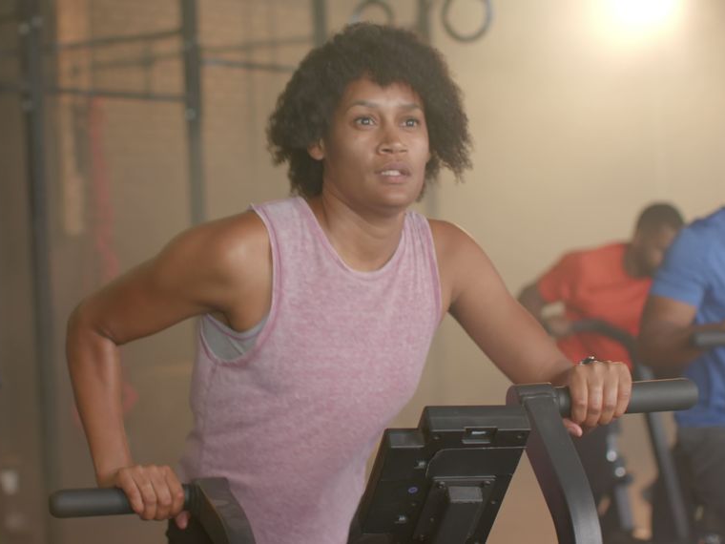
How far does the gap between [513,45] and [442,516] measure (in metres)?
4.00

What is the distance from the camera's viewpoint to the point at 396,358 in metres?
1.70

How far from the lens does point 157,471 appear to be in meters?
1.42

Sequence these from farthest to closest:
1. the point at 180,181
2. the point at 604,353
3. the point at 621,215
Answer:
the point at 180,181 → the point at 621,215 → the point at 604,353

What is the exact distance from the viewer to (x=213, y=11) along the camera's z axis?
5.42 metres

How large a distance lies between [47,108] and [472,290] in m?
4.31

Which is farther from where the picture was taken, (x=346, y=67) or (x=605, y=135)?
(x=605, y=135)

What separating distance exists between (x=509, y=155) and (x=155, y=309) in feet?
11.6

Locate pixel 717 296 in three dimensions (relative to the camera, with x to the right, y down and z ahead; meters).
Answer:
(0.94, 0.06, 3.09)

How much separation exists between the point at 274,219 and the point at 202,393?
0.93 feet

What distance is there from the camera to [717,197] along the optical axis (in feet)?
13.7

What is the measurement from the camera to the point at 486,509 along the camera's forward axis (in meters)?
1.28

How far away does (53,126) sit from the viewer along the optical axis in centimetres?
564

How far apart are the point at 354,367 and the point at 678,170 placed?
116 inches

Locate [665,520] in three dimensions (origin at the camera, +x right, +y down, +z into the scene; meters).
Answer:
(0.79, 0.65, 3.04)

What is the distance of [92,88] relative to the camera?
549 centimetres

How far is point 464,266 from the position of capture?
5.80 ft

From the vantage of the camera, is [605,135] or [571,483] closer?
[571,483]

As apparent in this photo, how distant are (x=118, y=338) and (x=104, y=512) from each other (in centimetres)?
36

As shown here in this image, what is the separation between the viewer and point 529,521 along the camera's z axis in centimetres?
390

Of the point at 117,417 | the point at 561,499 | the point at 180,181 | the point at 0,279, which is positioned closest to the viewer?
the point at 561,499

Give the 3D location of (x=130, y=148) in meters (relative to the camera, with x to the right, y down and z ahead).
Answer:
(-1.10, -0.58, 5.37)
